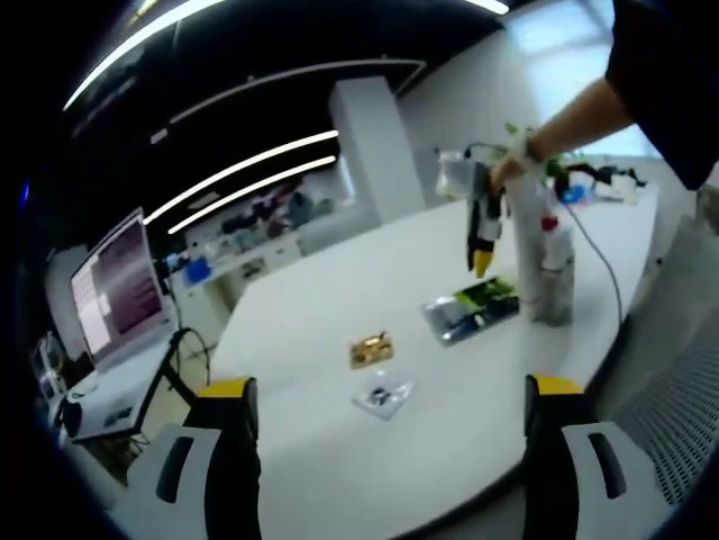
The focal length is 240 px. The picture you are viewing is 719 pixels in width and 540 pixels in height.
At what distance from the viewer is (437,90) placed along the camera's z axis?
2405 millimetres

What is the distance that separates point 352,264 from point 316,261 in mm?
287

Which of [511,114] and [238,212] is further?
[238,212]

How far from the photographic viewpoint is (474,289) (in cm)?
39.8

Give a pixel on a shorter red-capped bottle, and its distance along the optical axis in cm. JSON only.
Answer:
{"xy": [555, 276], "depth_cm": 22.7}

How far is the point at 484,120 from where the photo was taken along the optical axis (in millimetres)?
2115

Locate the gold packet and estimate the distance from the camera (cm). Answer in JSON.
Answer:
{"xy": [371, 351], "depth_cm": 34.0}

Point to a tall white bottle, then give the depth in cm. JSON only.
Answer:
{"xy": [527, 242], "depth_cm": 23.6}

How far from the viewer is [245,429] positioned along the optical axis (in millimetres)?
63

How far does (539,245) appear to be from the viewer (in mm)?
238

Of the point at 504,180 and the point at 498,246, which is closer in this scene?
the point at 504,180

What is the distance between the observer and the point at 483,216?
1.095 ft

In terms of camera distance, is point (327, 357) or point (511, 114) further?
point (511, 114)

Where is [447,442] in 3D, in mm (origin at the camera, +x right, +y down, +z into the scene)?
(58, 152, 175)

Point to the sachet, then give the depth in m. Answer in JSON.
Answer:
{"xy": [472, 308], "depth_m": 0.351}

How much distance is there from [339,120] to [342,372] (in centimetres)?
312.3

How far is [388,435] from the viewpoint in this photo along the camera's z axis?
20.1 centimetres

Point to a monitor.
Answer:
(118,293)

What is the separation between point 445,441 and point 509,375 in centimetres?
10.1

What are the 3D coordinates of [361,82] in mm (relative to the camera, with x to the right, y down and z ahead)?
(-290, -2405, 2228)

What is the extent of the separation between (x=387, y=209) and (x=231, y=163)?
3256 millimetres

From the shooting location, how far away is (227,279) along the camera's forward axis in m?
2.674
